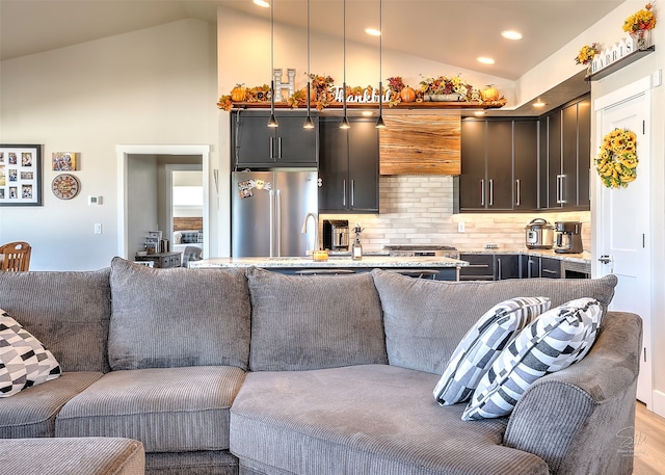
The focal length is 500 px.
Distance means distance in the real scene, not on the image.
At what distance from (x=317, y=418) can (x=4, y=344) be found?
1327 mm

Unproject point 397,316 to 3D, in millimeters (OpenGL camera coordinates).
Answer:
(297, -362, -2311)

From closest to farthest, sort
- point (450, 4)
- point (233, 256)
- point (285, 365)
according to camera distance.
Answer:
point (285, 365), point (450, 4), point (233, 256)

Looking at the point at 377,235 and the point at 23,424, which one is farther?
the point at 377,235

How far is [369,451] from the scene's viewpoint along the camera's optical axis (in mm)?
1434

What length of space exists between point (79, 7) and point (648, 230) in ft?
17.5

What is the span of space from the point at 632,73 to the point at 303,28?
346 cm

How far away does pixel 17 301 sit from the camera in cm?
228

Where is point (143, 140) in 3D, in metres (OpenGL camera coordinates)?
(-2.23, 1.14, -5.96)

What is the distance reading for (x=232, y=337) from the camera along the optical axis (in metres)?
2.32

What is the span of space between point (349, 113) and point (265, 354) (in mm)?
3766

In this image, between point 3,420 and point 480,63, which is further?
point 480,63

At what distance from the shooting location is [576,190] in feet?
15.5

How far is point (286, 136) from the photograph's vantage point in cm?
537

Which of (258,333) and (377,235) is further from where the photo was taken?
(377,235)

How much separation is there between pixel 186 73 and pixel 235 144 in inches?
54.8

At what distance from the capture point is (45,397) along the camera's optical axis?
186 cm

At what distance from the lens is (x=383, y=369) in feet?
7.20

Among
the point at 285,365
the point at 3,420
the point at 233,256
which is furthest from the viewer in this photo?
the point at 233,256

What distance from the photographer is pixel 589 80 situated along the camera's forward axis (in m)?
3.79

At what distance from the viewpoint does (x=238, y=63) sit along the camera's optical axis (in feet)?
18.0

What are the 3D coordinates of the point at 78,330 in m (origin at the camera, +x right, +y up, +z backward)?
(-1.16, -0.42, -2.30)

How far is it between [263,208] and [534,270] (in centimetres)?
285
